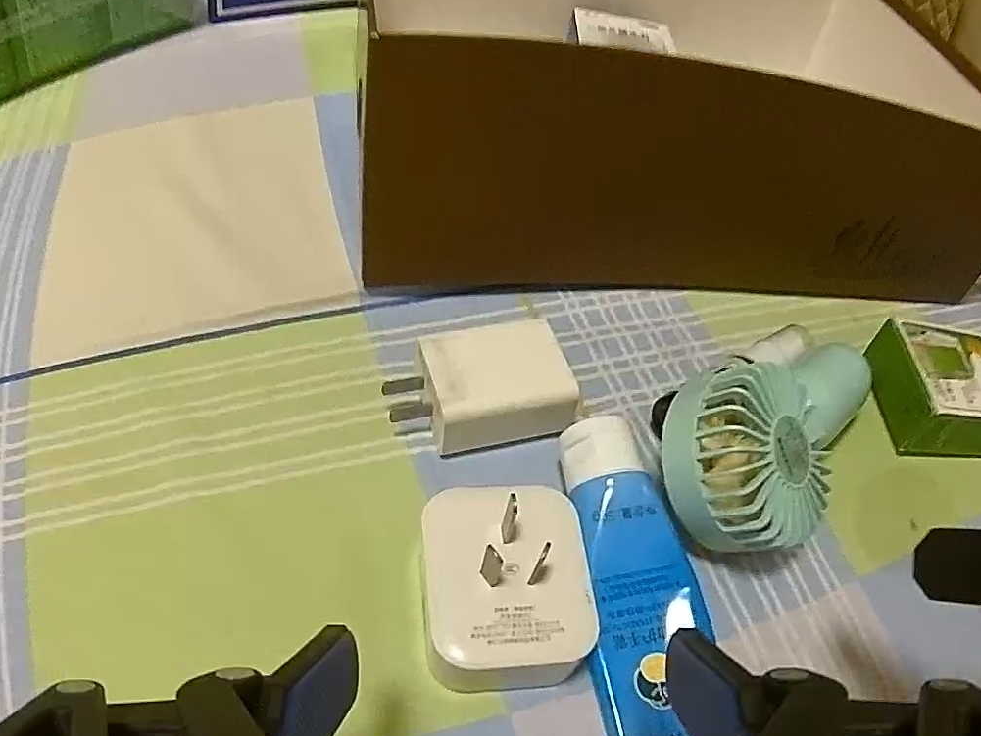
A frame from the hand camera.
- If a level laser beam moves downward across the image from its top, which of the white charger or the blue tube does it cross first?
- the white charger
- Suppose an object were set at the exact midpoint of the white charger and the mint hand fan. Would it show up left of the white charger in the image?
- no
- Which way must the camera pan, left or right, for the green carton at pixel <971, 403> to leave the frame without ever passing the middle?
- left
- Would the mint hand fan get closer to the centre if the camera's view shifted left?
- no
